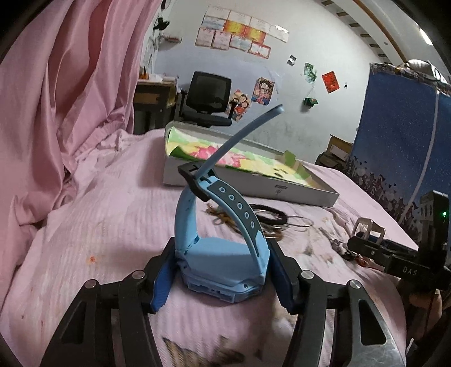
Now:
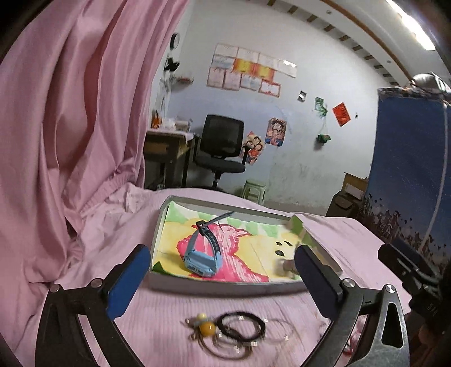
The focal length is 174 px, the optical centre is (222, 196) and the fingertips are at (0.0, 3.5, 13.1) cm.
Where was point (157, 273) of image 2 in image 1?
[174, 161]
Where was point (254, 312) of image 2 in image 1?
[271, 206]
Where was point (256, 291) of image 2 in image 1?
[268, 194]
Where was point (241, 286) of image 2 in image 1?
[256, 180]
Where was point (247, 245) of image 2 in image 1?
[248, 164]
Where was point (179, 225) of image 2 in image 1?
[183, 145]
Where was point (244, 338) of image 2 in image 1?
[269, 220]
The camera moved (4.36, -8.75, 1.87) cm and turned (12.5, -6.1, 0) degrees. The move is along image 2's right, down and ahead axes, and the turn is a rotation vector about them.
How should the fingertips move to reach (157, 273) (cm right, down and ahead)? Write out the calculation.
In image 1: (174, 161)
Lens distortion: too large to triangulate
Depth by eye ~ 17.8 cm
Right of the camera ~ -7.7 cm
Down from the camera ~ 9.0 cm
Offset = (right, down, depth) - fingertips = (-7.7, 9.0, 17.8) - (0.0, 3.5, 13.1) = (-7.7, 5.5, 4.7) cm
Between the fingers? no
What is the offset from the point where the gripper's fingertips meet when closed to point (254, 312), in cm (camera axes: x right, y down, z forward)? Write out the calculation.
In image 1: (271, 206)
Lens distortion: too large to triangulate
Depth by eye ~ 18.4 cm
Right of the camera ~ 4.1 cm
Down from the camera ~ 14.9 cm
Offset = (right, down, depth) - fingertips = (4.1, 14.9, 18.4) - (0.0, 3.5, 13.1) = (4.1, 11.4, 5.3) cm
Between the fingers? no
